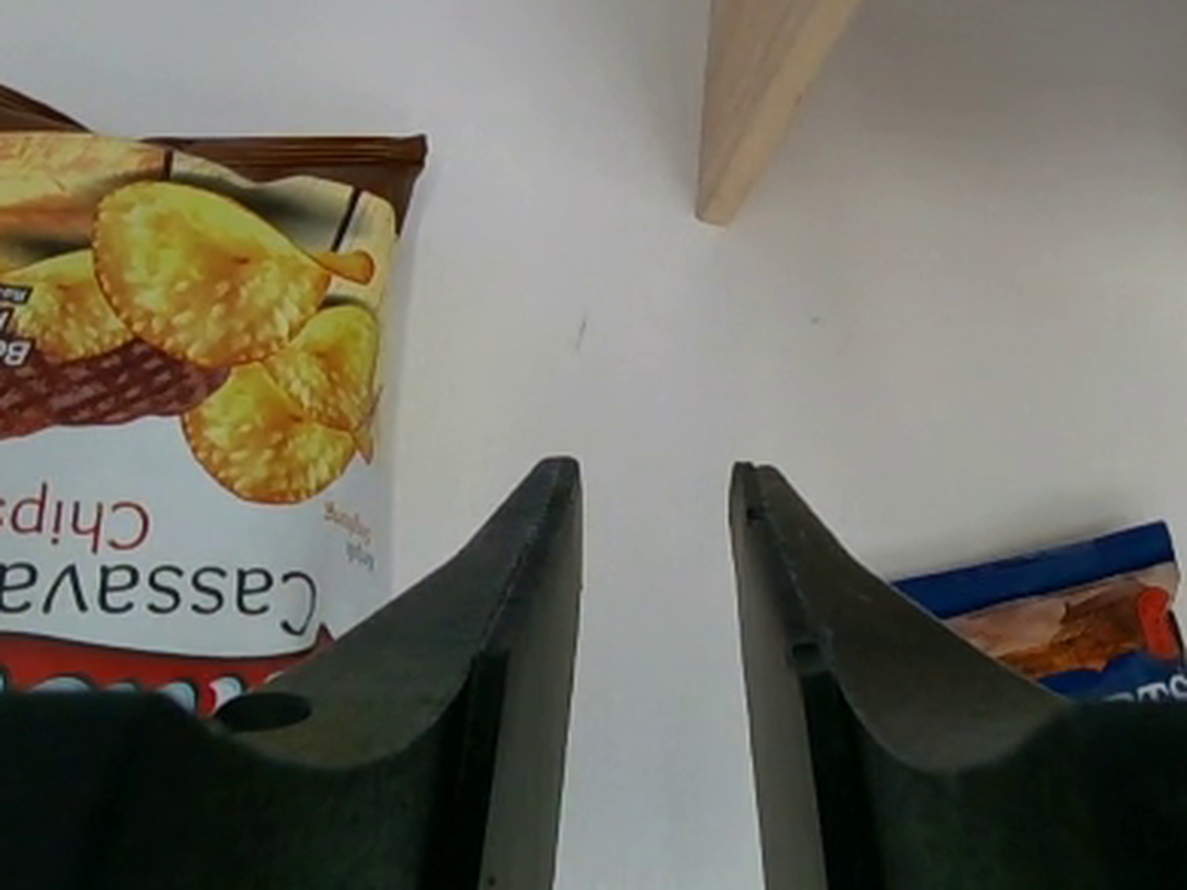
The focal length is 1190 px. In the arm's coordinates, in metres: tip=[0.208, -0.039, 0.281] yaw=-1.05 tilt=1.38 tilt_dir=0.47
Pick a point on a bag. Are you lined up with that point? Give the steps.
Bag: pixel (125, 484)
Where the gripper would land, going straight down: (447, 797)
Offset right in the picture: about -0.103 m
Offset up in the picture: about 0.066 m
Picture right, in the arm's axes = (cos(yaw), sin(yaw)) = (cos(-1.05), sin(-1.05)) = (0.498, -0.867)
Picture up, in the arm's axes = (-sin(yaw), cos(yaw)) = (0.867, 0.498)
Move = offset right * picture right + offset up * picture up = -0.103 * (0.498, -0.867) + 0.066 * (0.867, 0.498) = (0.006, 0.122) m
Target = tip + move = (0.208, -0.039) + (0.006, 0.122) = (0.214, 0.083) m
Length of the move = sqrt(0.006^2 + 0.122^2) = 0.122 m
Lined up (within 0.02 m)? 0.122 >= 0.02, so no
